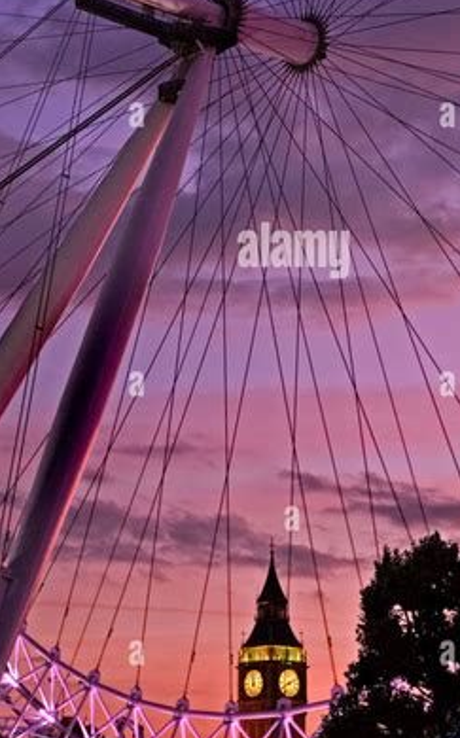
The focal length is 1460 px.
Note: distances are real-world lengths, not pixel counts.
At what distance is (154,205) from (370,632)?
51.8ft

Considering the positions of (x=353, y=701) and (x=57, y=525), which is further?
(x=353, y=701)

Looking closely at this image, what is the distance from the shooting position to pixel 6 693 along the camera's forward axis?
219ft

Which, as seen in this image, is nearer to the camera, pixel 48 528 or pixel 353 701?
pixel 48 528

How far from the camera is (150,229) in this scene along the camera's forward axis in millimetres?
41464

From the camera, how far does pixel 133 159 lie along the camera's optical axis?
45007 millimetres

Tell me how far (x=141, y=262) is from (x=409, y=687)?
1674cm

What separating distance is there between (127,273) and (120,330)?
5.92ft

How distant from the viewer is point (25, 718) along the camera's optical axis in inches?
2667

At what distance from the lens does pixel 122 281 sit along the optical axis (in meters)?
40.4

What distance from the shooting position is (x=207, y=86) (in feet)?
145

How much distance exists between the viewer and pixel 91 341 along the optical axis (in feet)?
130

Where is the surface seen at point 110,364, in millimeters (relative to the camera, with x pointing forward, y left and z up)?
(39277, 3191, 136)

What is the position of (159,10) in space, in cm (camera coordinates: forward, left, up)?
(4404, 214, 1092)

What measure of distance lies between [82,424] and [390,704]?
14.7 m

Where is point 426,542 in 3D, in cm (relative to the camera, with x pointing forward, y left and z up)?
(4825, -651, -572)

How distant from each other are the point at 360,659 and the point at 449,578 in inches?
153

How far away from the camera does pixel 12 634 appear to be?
4069 cm

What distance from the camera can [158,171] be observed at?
4253 cm

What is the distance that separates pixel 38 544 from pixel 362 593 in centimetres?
1308
